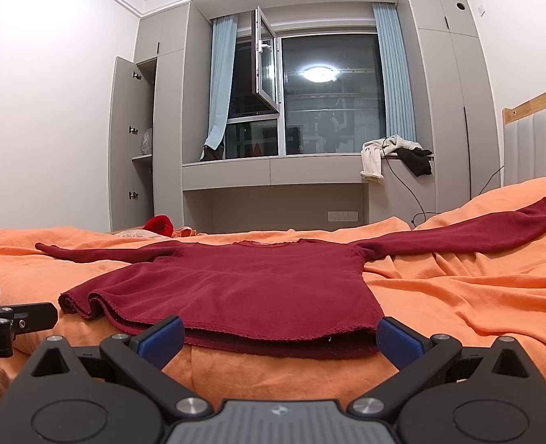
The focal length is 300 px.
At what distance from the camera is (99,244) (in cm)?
79.1

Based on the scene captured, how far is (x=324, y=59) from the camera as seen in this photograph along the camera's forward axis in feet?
9.146

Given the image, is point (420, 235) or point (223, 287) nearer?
point (223, 287)

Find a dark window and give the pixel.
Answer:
(330,103)

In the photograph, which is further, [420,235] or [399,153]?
[399,153]

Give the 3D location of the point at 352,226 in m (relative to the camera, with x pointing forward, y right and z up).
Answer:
(2.521, 0.686, -0.035)

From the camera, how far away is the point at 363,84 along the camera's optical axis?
9.060ft

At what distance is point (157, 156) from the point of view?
7.595 ft

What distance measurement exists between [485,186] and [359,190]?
3.597 ft

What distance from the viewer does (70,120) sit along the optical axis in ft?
5.644

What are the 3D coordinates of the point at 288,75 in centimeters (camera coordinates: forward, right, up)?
(286.5, 15.3, 154.4)

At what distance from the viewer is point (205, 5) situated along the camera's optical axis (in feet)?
7.414

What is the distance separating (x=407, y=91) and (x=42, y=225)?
300.2cm

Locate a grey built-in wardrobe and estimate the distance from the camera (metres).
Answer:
(131, 143), 2.403 metres

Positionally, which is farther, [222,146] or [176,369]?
[222,146]

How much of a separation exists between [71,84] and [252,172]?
1.583m

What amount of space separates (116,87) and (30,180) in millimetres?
1150

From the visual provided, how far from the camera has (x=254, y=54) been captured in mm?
2178

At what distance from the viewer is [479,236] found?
0.470 metres
